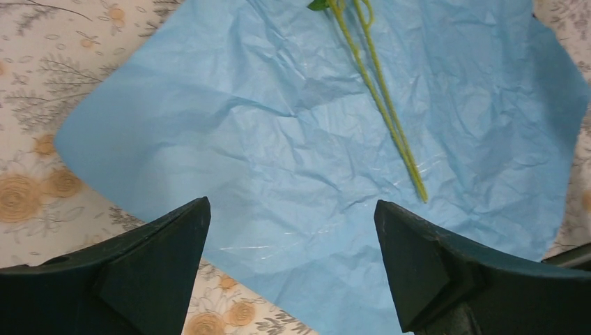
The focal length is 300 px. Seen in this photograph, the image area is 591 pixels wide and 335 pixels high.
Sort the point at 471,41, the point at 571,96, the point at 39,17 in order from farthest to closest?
1. the point at 571,96
2. the point at 471,41
3. the point at 39,17

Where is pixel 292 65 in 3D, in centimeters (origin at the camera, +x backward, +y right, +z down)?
(-34.3, -0.5, -12.0)

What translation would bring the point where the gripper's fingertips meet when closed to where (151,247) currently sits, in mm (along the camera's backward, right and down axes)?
(59, -42, 5)

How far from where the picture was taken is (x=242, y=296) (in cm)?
31.7

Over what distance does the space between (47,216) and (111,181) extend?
7.6cm

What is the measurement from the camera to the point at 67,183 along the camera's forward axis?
0.280 meters

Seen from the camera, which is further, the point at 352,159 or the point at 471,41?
the point at 471,41

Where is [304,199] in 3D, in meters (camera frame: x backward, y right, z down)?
(-0.335, 0.009, 0.032)

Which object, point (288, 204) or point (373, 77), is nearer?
point (288, 204)

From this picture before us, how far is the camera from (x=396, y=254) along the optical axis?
0.388 feet

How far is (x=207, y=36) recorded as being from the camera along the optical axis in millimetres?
299

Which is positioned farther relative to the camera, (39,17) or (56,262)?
(39,17)

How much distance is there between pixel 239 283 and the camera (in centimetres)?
31.8

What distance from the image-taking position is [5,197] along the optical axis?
267 millimetres

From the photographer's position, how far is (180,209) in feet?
0.409

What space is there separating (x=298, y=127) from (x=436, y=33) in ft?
0.790

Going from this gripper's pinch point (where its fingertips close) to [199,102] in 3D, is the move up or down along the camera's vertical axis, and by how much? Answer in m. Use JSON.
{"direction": "up", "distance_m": 0.086}

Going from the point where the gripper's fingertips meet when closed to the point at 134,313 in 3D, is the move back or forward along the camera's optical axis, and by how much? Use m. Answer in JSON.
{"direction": "back", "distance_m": 0.068}

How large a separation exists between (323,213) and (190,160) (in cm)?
15.4

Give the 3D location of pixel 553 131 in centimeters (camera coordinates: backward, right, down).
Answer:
(-43.2, 37.4, -5.7)

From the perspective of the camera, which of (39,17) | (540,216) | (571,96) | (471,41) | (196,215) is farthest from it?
(571,96)

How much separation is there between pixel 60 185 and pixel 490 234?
19.37 inches

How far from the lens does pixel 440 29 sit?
1.324ft

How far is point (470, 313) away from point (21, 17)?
1.329ft

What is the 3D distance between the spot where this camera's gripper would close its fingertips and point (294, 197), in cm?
18.2

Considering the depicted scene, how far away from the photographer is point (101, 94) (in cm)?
26.7

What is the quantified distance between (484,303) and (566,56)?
0.582m
